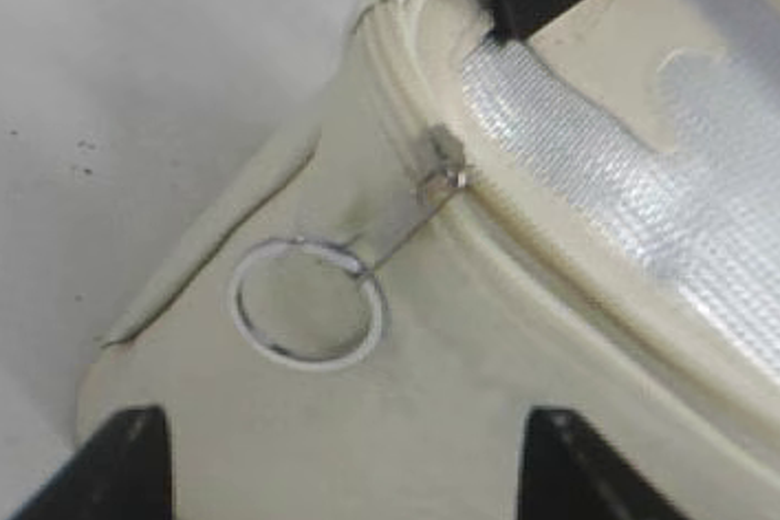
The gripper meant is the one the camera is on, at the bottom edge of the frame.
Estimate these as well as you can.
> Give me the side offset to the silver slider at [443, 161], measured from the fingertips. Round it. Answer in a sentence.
Taken left-right from the claw, the silver slider at [443, 161] is located 2 centimeters to the right.
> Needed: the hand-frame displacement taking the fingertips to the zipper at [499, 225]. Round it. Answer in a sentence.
Measured from the fingertips in the gripper frame, the zipper at [499, 225] lies 3 centimeters to the right, 0 centimeters up and 7 centimeters forward.
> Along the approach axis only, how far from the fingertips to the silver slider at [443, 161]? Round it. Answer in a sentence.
The silver slider at [443, 161] lies ahead of the gripper tips, along the gripper axis, by 8 centimeters.
